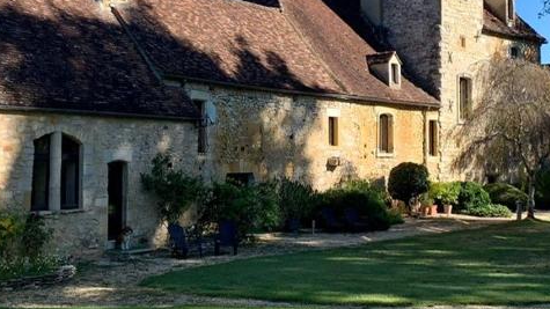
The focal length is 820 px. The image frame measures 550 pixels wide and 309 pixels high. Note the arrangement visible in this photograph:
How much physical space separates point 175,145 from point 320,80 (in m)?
7.30

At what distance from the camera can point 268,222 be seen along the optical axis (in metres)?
21.6

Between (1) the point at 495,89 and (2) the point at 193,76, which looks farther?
(1) the point at 495,89

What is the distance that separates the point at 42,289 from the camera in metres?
14.2

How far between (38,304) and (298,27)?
1772 cm

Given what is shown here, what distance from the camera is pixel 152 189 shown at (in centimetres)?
1994

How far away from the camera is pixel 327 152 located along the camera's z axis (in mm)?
26606

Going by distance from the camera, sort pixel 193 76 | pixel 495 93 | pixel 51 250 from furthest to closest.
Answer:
pixel 495 93 > pixel 193 76 > pixel 51 250

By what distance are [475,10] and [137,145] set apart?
60.8 feet

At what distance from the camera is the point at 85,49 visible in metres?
19.8

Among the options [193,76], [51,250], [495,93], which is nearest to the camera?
[51,250]

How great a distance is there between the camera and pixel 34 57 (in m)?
18.2

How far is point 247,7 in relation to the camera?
27529mm

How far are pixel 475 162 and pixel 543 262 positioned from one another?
620 inches

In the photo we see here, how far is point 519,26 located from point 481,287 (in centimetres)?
2571

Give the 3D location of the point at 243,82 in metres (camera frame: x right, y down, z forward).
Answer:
(-0.87, -2.03, 23.12)

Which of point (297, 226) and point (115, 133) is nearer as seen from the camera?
point (115, 133)

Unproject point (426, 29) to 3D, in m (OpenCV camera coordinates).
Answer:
(5.92, -4.88, 31.65)

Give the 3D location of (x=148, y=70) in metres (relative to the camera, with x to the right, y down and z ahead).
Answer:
(-3.21, -2.17, 21.02)

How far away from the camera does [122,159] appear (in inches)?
754

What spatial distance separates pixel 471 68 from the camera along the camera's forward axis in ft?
108

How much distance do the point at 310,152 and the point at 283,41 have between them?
3989 mm

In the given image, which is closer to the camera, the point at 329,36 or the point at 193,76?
the point at 193,76
